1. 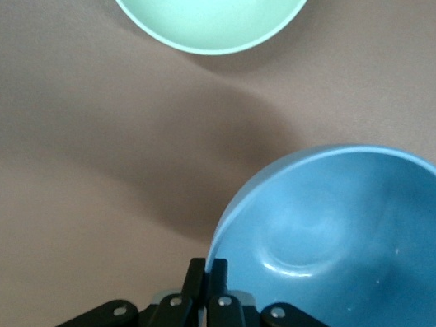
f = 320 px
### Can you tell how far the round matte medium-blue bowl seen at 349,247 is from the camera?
~0.194 m

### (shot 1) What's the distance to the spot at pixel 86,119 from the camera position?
~0.261 m

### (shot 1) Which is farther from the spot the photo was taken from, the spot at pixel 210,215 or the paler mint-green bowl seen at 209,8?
the spot at pixel 210,215

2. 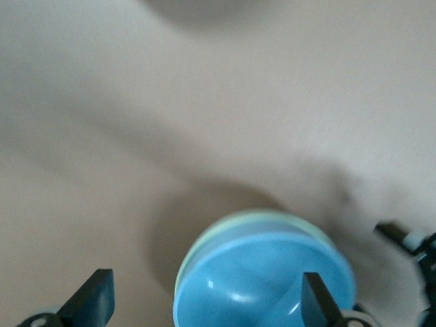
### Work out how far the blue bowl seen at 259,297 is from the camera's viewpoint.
~0.286 m

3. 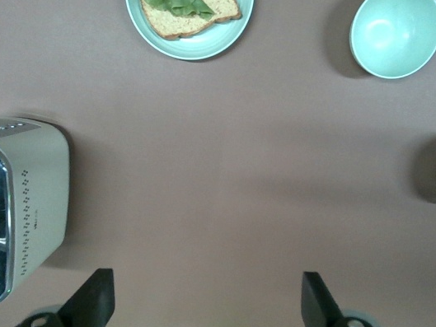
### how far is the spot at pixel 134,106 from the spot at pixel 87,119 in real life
~0.087 m

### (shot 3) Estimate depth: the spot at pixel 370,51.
~0.521 m

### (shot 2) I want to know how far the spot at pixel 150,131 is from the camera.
~0.264 m

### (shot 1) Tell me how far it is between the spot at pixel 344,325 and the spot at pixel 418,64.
~0.204 m

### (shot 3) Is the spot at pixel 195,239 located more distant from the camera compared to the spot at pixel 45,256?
yes

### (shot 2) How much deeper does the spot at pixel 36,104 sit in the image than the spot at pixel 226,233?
~0.039 m

